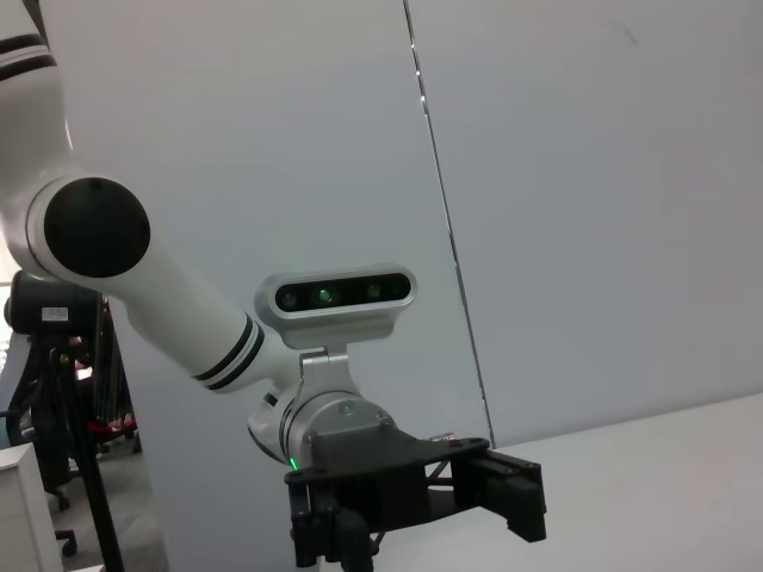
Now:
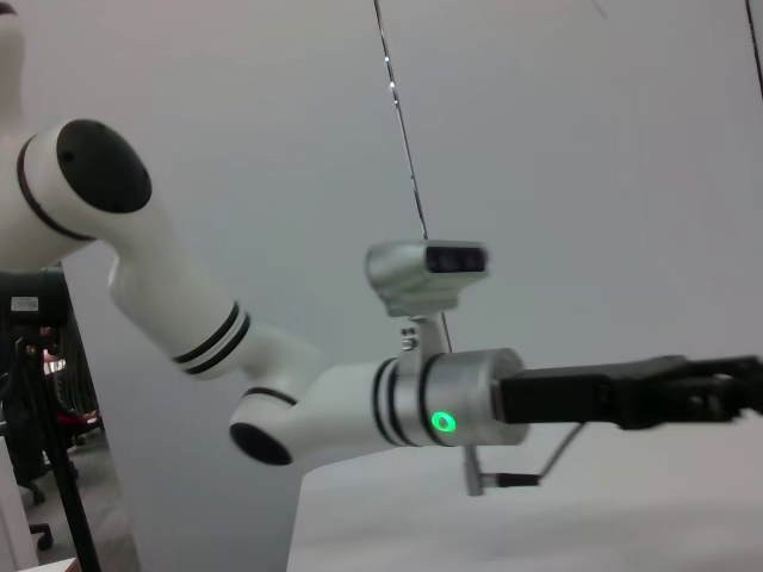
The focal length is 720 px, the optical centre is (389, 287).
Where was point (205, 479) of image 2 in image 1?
[235, 490]
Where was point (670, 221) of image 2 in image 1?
[698, 244]
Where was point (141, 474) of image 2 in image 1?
[172, 484]
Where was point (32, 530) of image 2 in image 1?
[58, 536]
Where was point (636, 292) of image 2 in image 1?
[663, 314]
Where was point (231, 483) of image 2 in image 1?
[260, 494]
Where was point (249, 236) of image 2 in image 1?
[282, 253]
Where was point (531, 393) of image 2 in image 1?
moved
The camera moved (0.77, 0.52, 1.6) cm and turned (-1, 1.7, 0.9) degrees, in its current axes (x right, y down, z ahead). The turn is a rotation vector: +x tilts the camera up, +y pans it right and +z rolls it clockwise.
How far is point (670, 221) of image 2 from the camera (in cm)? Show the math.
Same point in image 1: (698, 244)
Lens distortion: small
With the camera's turn undone = (698, 244) rotated by (1, -1.7, -0.9) degrees = (673, 227)
Parallax in y = 227 - 221 = 6 px, too small to triangulate
Estimated depth ≈ 82.6 cm
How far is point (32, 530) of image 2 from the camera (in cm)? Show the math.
Same point in image 1: (58, 536)
Lens distortion: small
With the camera's turn undone = (58, 536) rotated by (1, -1.7, -0.9) degrees = (38, 531)
Parallax in x = 38 - 32 = 6 px, too small to triangulate
Estimated depth ≈ 256.7 cm
